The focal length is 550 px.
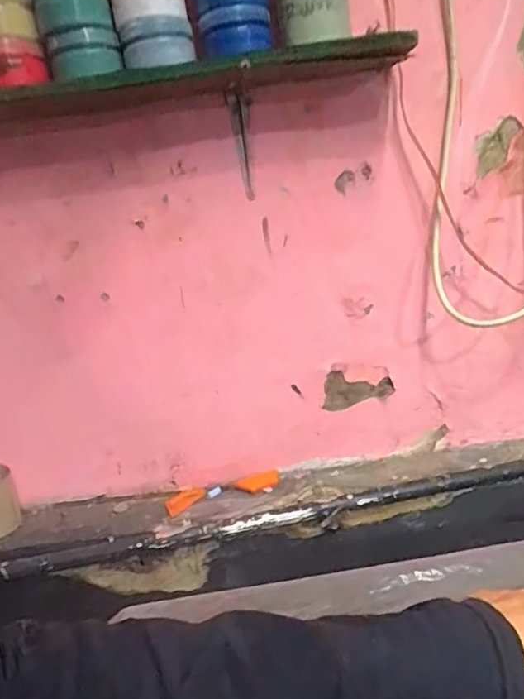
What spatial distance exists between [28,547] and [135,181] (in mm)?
565

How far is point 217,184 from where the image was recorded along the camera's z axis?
81.8 centimetres

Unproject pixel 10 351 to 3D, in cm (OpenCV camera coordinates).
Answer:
(-38.7, 0.4, 84.5)

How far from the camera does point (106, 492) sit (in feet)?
2.988

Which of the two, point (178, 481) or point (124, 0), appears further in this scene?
point (178, 481)

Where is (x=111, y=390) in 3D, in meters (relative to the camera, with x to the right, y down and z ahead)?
(-0.239, 0.065, 0.874)

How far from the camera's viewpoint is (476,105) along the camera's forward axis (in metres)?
0.798

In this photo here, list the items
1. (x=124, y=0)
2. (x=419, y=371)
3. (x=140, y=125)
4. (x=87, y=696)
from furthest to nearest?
(x=419, y=371) > (x=140, y=125) > (x=124, y=0) > (x=87, y=696)

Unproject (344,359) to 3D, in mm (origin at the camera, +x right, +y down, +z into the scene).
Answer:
(131, 16, 882)

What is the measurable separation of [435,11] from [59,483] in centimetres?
89.6

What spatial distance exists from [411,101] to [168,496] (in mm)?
695

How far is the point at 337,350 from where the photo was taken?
34.57 inches

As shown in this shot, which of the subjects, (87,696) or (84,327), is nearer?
(87,696)

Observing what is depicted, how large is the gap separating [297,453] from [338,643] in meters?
0.629

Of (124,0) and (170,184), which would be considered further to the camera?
(170,184)

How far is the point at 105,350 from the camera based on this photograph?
85.7 cm

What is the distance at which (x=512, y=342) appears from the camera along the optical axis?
2.894 ft

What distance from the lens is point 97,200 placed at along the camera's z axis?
0.828m

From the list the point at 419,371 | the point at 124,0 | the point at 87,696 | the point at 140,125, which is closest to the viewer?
the point at 87,696

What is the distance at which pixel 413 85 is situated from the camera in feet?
2.541

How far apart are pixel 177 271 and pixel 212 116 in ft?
0.733

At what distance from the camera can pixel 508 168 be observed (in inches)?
32.21

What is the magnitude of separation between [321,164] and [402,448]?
47.3 centimetres
